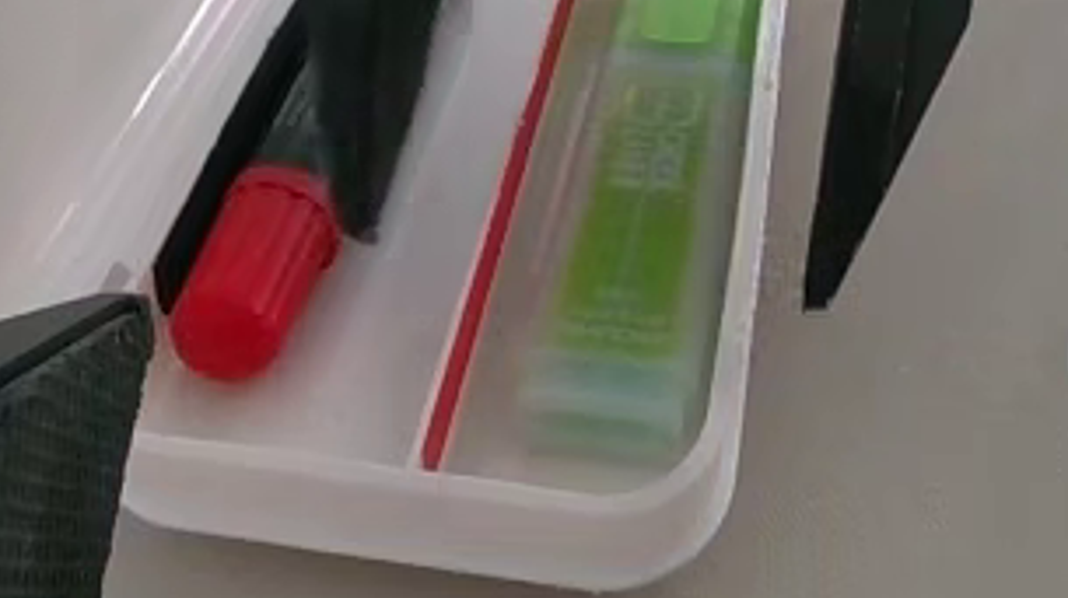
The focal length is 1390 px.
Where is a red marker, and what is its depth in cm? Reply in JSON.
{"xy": [253, 271], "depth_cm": 19.2}
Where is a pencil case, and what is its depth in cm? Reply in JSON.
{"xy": [562, 547], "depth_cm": 16.7}
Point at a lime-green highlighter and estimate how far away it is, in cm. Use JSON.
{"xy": [649, 169], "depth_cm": 20.9}
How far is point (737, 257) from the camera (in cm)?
19.1
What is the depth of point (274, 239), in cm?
19.6
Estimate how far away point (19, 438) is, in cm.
7.8
